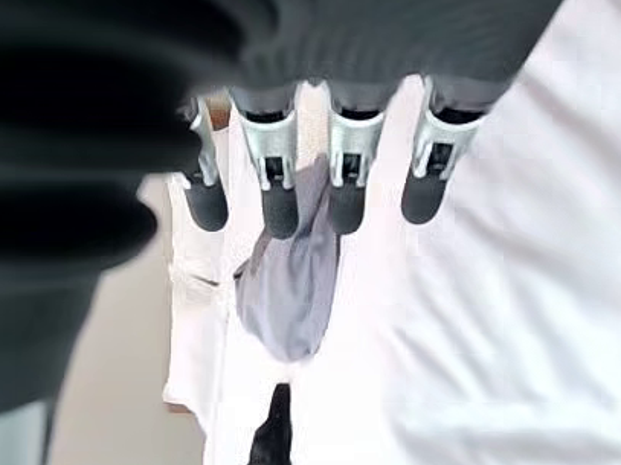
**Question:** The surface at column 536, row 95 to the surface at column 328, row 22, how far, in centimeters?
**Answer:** 38.3 centimeters

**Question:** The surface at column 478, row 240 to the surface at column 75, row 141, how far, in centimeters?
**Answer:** 39.9 centimeters

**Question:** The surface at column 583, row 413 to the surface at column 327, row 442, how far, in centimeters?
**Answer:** 26.1 centimeters

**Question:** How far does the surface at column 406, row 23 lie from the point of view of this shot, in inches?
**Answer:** 3.1 inches

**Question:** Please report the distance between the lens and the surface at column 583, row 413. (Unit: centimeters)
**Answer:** 44.0 centimeters

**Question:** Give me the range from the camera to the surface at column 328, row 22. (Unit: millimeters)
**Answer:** 77 millimeters

